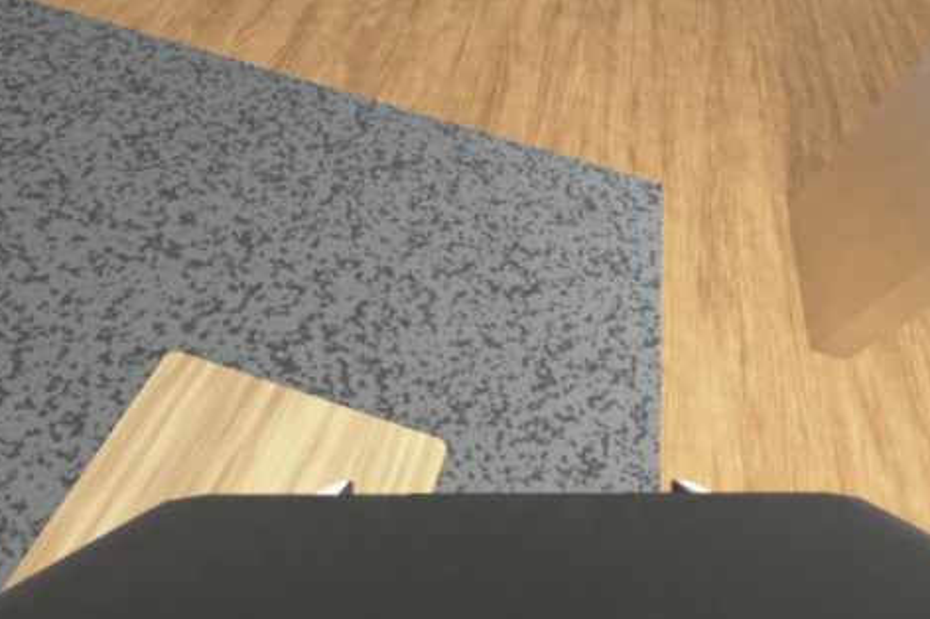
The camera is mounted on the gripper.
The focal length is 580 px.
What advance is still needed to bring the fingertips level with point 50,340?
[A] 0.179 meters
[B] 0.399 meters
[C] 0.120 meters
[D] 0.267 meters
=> [D] 0.267 meters
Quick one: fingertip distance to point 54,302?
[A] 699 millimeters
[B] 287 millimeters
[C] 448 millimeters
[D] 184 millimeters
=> [C] 448 millimeters
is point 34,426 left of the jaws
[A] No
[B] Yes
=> [B] Yes
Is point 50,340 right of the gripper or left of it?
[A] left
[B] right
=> [A] left
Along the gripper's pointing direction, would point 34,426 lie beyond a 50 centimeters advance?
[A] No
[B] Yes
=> [A] No
